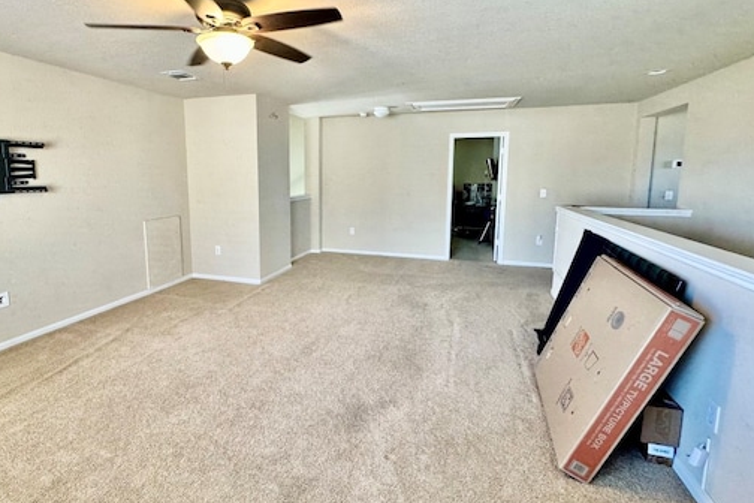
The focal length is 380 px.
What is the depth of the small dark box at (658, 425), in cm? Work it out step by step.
Endpoints: (665, 394), (654, 462)
Actual size: about 32.0 cm
Size in the image = sqrt((665 - 654)^2 + (462 - 394)^2) = 69 px
Depth = focal length * actual size / size in the image = 380 * 32.0 / 69 = 176.2 cm
